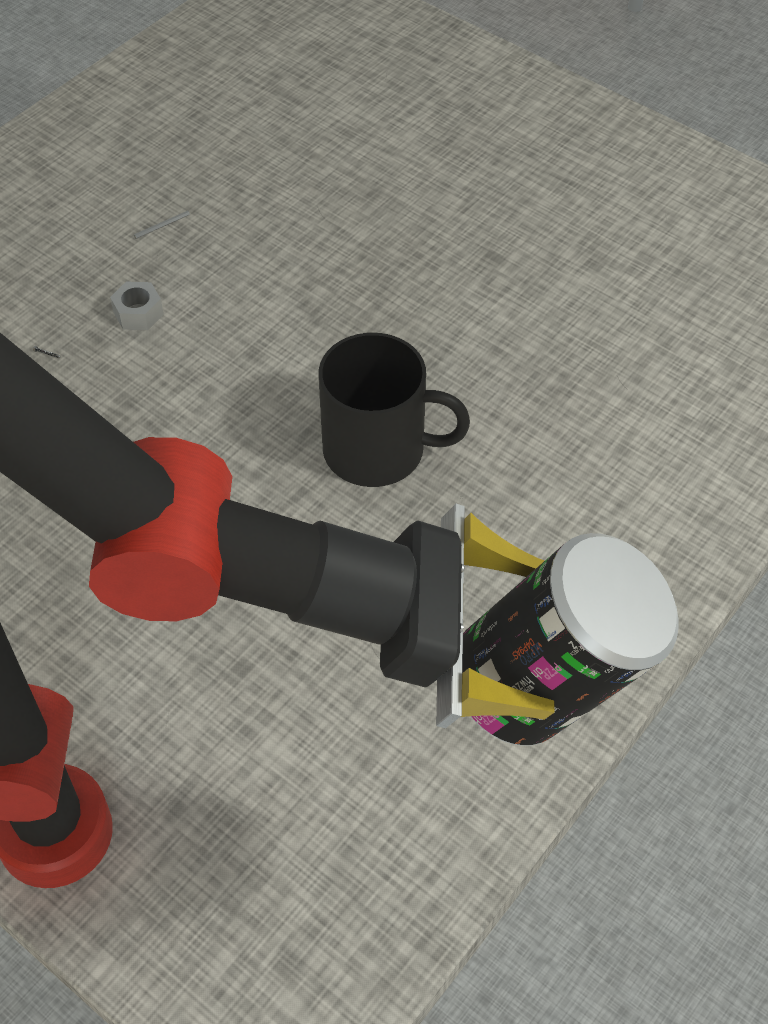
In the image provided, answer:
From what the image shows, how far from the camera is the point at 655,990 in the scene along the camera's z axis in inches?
65.51

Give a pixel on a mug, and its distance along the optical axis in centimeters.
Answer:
(376, 387), 114.6 centimeters

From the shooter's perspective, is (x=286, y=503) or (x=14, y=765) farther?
(x=286, y=503)

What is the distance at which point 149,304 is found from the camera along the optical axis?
1.21 m

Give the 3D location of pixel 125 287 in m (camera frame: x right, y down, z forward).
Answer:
(-0.227, -0.197, 1.226)

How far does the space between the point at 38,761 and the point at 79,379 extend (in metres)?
0.45

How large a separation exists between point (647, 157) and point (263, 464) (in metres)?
0.52

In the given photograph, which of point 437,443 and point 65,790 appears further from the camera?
point 437,443

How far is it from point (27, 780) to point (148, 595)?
0.23 m

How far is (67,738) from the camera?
0.85 metres

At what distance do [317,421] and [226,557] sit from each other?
1.753 feet

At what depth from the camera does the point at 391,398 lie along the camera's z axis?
1153mm

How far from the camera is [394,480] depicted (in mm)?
1123

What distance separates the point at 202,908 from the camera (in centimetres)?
92.2

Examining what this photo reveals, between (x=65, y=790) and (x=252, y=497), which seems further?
(x=252, y=497)

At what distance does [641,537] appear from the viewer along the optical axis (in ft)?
3.59

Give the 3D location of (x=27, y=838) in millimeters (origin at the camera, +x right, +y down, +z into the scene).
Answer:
(-230, 211, 902)

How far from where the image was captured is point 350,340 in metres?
1.09
